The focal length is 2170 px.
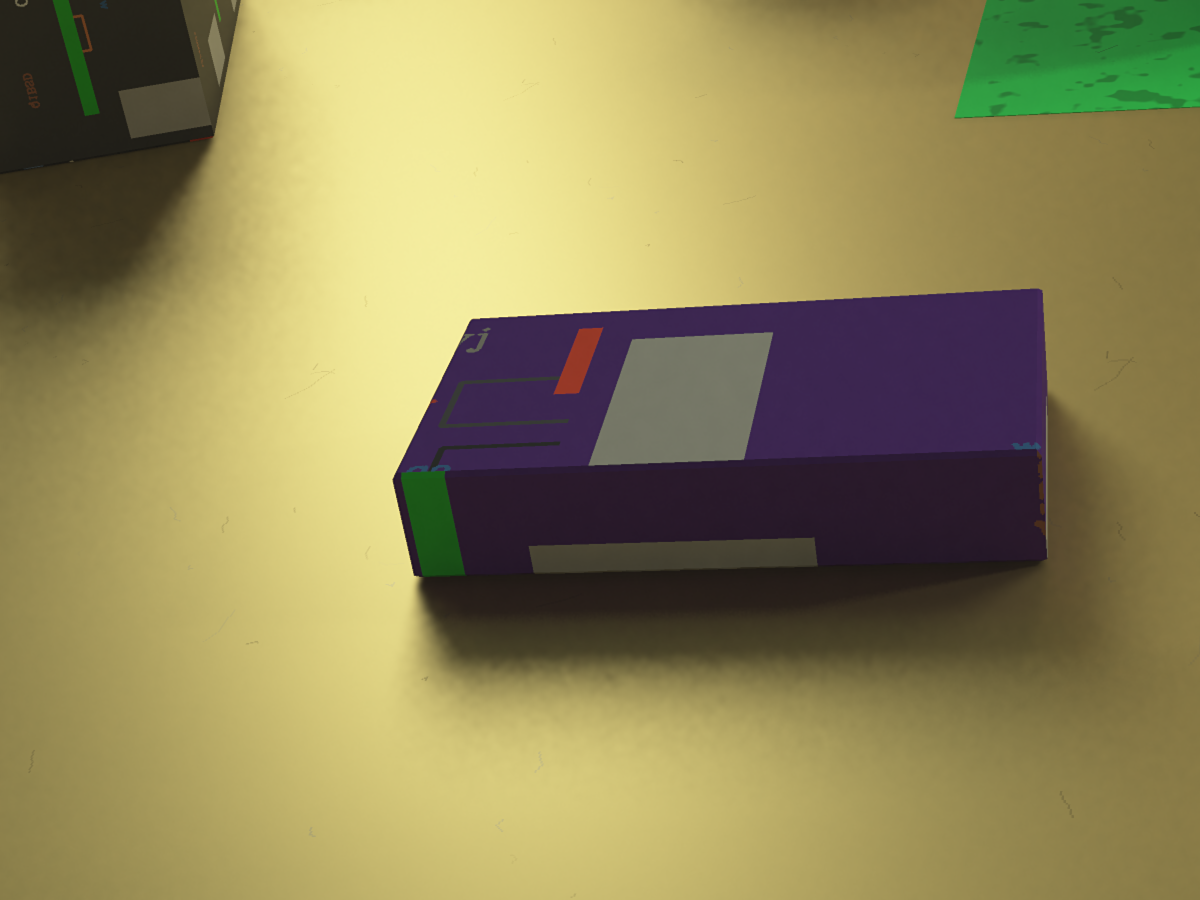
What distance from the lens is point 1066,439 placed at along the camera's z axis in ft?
1.218

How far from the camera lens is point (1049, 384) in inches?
15.30

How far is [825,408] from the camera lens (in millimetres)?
351

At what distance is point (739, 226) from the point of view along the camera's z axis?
0.468 metres

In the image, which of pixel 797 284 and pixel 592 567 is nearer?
pixel 592 567

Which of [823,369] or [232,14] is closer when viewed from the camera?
[823,369]

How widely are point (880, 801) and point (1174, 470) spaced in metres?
0.095

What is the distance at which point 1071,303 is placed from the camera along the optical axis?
0.414 metres

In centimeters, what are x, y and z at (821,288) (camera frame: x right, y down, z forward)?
(4.4, -3.2, 43.6)

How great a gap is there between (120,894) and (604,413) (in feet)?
0.367

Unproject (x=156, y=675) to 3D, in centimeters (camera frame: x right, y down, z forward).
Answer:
(-7.1, 3.6, 34.9)

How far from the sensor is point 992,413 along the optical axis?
0.342 m

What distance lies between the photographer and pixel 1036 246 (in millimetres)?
438

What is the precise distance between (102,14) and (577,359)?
0.742ft

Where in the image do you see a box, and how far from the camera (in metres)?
(736,438), 0.347 metres

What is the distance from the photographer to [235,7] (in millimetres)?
650

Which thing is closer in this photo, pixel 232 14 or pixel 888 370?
pixel 888 370

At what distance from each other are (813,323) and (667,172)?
0.131m
